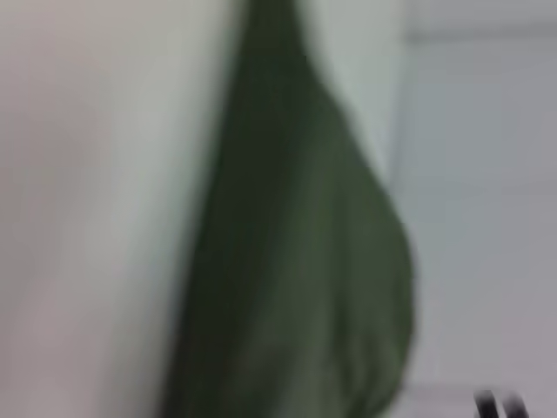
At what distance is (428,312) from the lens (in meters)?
0.86

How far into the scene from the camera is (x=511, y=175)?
96.8 centimetres

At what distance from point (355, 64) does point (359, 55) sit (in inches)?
0.55

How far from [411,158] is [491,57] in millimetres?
302

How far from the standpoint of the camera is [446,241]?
0.93 meters

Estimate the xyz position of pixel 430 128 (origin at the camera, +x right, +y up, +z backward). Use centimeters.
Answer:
(31.4, 16.8, -106.3)

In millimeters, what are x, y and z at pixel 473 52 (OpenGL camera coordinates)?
(425, 338, -1131)

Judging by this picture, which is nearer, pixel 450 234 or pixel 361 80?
pixel 361 80

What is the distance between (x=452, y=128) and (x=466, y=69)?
159mm

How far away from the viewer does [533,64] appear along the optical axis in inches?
42.76

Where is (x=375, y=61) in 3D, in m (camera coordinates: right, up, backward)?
(0.105, 0.155, -0.546)

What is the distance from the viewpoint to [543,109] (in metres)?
1.03

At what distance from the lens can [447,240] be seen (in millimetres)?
925

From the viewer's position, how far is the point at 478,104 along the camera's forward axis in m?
1.07

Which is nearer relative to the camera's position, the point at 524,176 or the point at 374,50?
the point at 374,50

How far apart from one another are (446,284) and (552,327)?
0.533 feet

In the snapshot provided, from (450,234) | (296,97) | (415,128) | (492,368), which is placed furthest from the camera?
(415,128)

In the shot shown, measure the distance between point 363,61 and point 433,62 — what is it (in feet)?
2.43

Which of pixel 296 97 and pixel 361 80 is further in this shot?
pixel 361 80

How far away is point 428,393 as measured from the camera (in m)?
0.79

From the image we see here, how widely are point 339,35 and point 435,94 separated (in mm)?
793

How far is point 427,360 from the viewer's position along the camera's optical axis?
820 millimetres

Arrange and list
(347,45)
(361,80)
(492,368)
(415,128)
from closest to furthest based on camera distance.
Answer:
(347,45)
(361,80)
(492,368)
(415,128)
